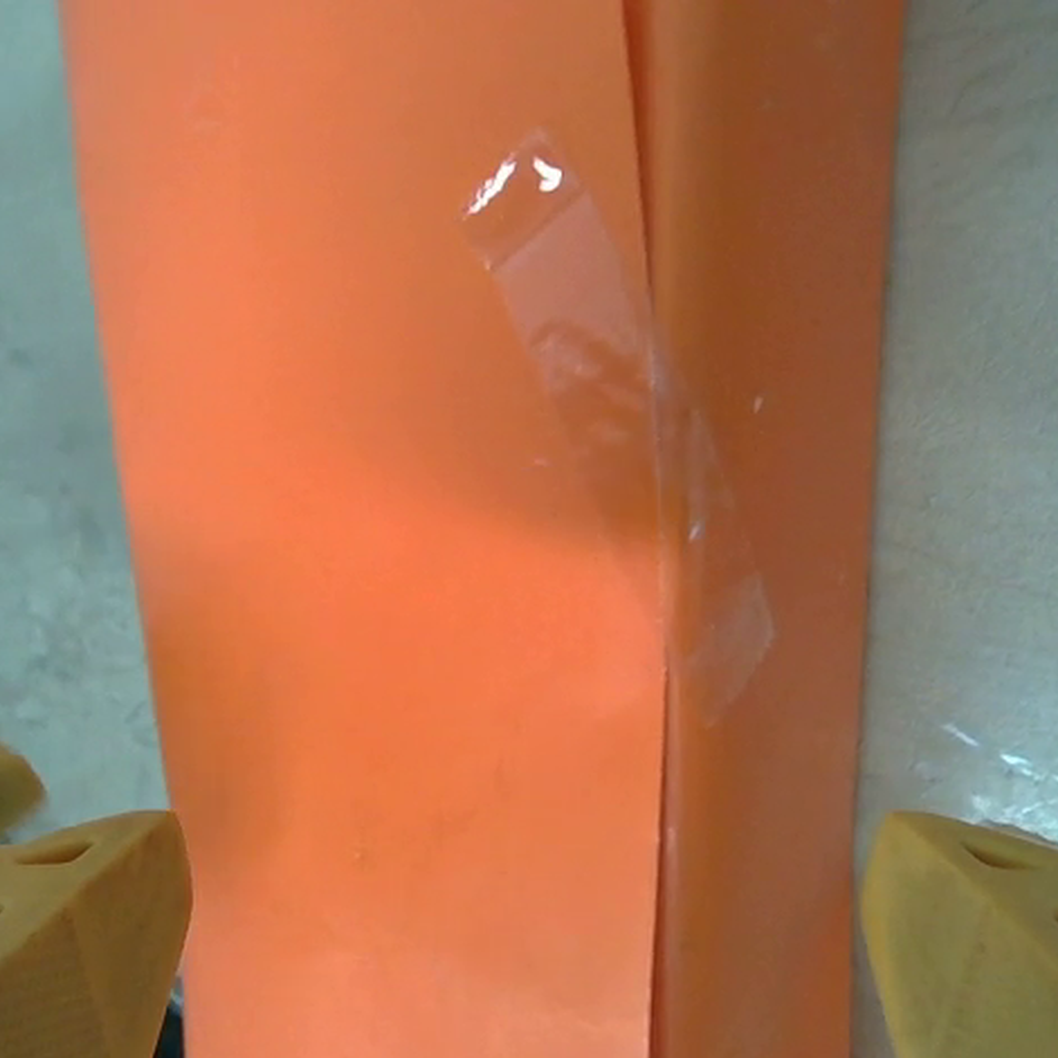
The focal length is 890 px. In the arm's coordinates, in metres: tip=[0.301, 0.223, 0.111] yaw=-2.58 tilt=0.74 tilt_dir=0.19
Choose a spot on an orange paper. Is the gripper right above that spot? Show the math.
Orange paper: at (369, 562)
Where the gripper would land: (695, 740)
Error right in the picture ≈ -0.059 m
Error up in the picture ≈ 0.016 m
Picture right, in the arm's axes = (cos(yaw), sin(yaw)) = (cos(-2.58), sin(-2.58)) = (-0.846, -0.533)
Picture up, in the arm's axes = (-sin(yaw), cos(yaw)) = (0.533, -0.846)
Move = error right * picture right + error up * picture up = -0.059 * (-0.846, -0.533) + 0.016 * (0.533, -0.846) = (0.058, 0.018) m
Goal = tip + move = (0.301, 0.223) + (0.058, 0.018) = (0.359, 0.241) m
Distance to move = sqrt(0.058^2 + 0.018^2) = 0.061 m
Lined up (within 0.02 m)? 0.061 >= 0.02, so no
